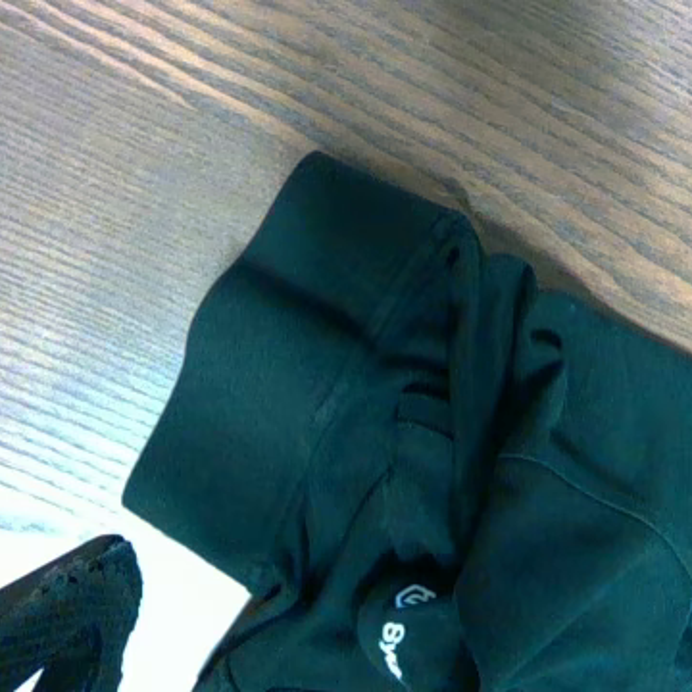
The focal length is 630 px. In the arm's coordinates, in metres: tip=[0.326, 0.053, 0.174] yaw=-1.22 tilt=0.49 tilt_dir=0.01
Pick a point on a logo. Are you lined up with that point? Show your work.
Logo: at (414, 594)
Where the gripper would land: (359, 428)
Error right in the picture ≈ 0.024 m
Error up in the picture ≈ -0.069 m
Picture right, in the arm's axes = (cos(yaw), sin(yaw)) = (cos(-1.22), sin(-1.22)) = (0.344, -0.939)
Picture up, in the arm's axes = (-sin(yaw), cos(yaw)) = (0.939, 0.344)
Move = error right × picture right + error up × picture up = 0.024 × (0.344, -0.939) + (-0.069) × (0.939, 0.344) = (-0.057, -0.046) m
Target = tip + move = (0.326, 0.053) + (-0.057, -0.046) = (0.269, 0.007) m
Length of the move = √((-0.057)² + (-0.046)²) = 0.073 m
Lined up (within 0.02 m)? 0.073 ≥ 0.02, so no
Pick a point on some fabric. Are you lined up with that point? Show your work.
Fabric: at (435, 441)
Where the gripper would land: (359, 428)
Error right in the picture ≈ 0.031 m
Error up in the picture ≈ -0.004 m
Picture right, in the arm's axes = (cos(yaw), sin(yaw)) = (cos(-1.22), sin(-1.22)) = (0.344, -0.939)
Picture up, in the arm's axes = (-sin(yaw), cos(yaw)) = (0.939, 0.344)
Move = error right × picture right + error up × picture up = 0.031 × (0.344, -0.939) + (-0.004) × (0.939, 0.344) = (0.007, -0.030) m
Target = tip + move = (0.326, 0.053) + (0.007, -0.030) = (0.333, 0.023) m
Length of the move = √(0.007² + (-0.030)²) = 0.031 m
Lined up (within 0.02 m)? 0.031 ≥ 0.02, so no
